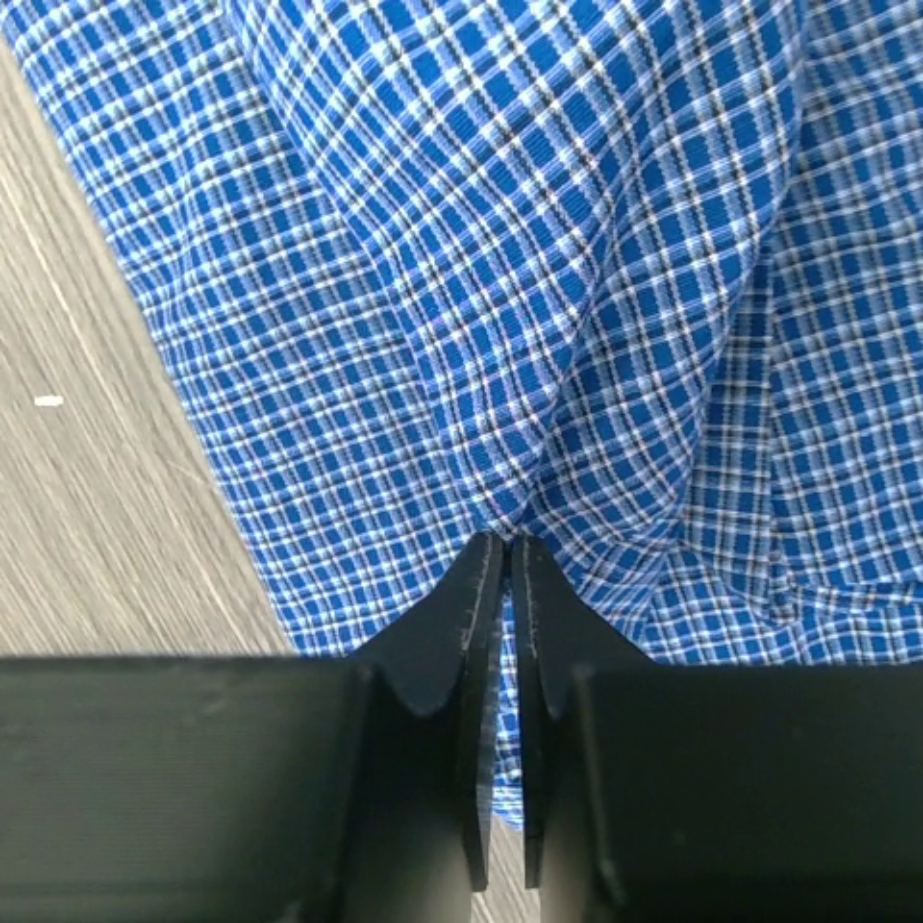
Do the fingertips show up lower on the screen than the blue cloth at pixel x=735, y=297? yes
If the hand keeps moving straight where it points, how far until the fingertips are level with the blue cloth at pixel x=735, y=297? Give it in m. 0.035m
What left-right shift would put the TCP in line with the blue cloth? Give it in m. right: 0.044m
